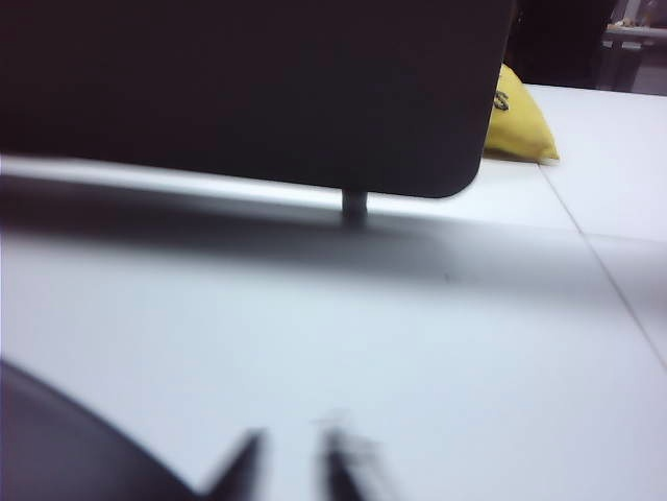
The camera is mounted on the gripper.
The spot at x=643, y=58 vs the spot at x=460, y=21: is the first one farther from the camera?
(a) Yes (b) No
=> (a) Yes
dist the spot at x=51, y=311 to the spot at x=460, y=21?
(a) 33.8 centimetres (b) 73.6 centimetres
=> (a) 33.8 centimetres
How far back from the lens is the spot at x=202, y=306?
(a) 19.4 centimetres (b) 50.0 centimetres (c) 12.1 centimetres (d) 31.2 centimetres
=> (d) 31.2 centimetres
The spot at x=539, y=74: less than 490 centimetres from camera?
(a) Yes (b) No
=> (a) Yes
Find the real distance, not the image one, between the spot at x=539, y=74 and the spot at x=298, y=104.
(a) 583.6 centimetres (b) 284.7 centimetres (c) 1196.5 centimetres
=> (b) 284.7 centimetres
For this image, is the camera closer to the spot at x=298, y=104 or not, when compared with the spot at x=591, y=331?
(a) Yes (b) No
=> (b) No
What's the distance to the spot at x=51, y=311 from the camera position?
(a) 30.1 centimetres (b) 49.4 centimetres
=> (a) 30.1 centimetres
